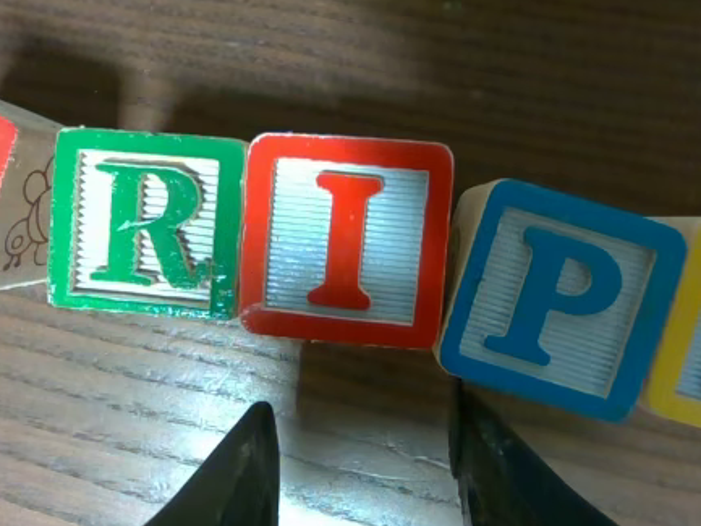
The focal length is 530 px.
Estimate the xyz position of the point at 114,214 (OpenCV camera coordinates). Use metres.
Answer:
(-0.035, -0.007, 0.078)

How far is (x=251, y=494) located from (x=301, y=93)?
0.074 m

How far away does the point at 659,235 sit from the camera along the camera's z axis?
0.073m

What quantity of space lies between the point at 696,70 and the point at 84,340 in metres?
0.136

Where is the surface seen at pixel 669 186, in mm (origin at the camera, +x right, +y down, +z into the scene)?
(62, -15, 102)

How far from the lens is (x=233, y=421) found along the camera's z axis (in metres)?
0.112

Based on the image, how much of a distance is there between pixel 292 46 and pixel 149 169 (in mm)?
45

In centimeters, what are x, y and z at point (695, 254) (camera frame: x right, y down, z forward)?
(4.9, -0.1, 7.3)

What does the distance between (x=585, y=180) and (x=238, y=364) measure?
80 millimetres

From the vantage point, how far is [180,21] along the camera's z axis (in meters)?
0.107

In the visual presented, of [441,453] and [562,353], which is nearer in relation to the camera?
[562,353]

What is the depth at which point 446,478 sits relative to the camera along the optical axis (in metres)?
0.110

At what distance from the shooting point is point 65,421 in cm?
11.5

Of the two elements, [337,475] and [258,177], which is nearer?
[258,177]

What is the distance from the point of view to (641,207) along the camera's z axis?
10.2 centimetres

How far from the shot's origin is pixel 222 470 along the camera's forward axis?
0.071m

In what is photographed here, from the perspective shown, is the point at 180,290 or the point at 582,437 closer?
the point at 180,290

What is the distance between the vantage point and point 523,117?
10.3cm

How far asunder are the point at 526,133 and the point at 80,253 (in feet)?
0.272

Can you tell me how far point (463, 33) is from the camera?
0.336 ft
